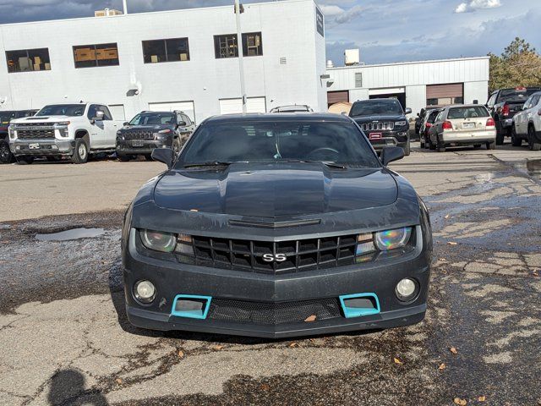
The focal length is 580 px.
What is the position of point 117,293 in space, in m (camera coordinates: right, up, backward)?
(-1.29, -0.76, -4.87)

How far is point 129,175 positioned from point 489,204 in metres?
8.88

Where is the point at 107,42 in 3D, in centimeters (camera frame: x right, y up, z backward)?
(-1011, 996, -3578)

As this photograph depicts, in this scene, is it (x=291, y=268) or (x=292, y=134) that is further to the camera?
(x=292, y=134)

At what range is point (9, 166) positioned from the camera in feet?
63.0

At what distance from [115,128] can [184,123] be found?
8.63 feet

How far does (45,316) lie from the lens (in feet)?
14.3

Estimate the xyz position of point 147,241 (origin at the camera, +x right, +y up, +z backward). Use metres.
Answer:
(-0.74, -0.23, -3.48)

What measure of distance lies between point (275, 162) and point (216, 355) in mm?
1705

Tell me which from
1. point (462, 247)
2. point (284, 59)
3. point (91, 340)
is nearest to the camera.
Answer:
point (91, 340)

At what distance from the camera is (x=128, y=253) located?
3467mm

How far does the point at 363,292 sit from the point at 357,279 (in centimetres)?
9

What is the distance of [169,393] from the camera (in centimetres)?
310

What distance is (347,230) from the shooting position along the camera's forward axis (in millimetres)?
3275

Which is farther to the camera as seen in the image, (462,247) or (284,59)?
(284,59)

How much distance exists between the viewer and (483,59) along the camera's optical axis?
50500mm

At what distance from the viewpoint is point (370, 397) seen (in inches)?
118

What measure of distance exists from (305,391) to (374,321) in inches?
22.9

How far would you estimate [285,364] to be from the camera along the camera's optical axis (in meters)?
3.42

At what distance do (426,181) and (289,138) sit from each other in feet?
23.8

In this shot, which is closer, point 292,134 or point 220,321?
point 220,321

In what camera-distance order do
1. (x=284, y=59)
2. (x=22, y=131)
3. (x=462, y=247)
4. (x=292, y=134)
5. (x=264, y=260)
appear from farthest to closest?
(x=284, y=59)
(x=22, y=131)
(x=462, y=247)
(x=292, y=134)
(x=264, y=260)

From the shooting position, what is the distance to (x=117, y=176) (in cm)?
1422
